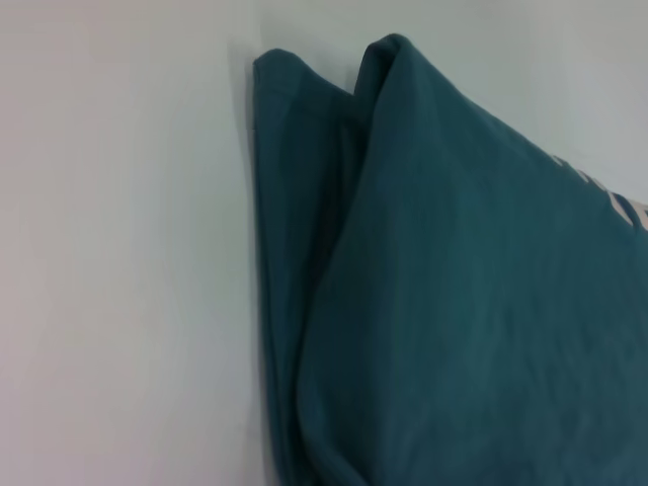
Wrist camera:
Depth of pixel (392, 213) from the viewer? roughly 10.1 inches
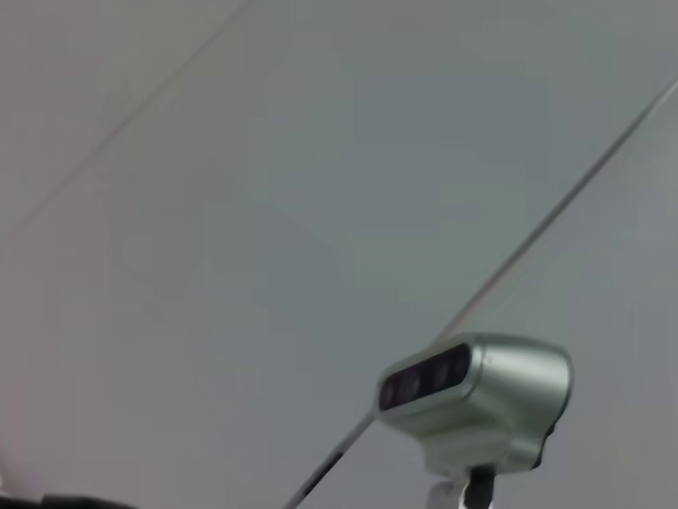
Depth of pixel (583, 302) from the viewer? roughly 24.7 inches
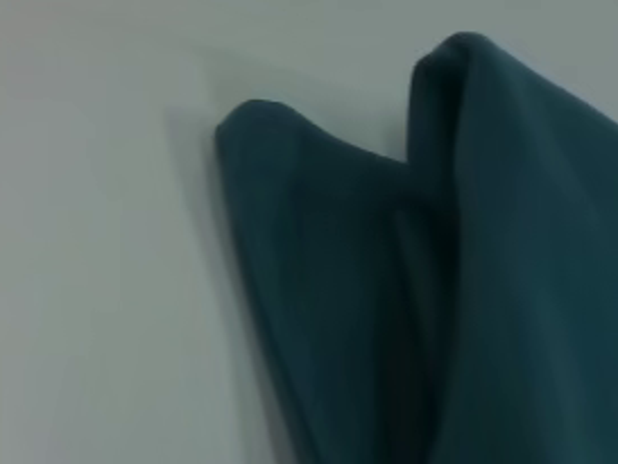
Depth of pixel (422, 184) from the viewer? roughly 14.0 inches
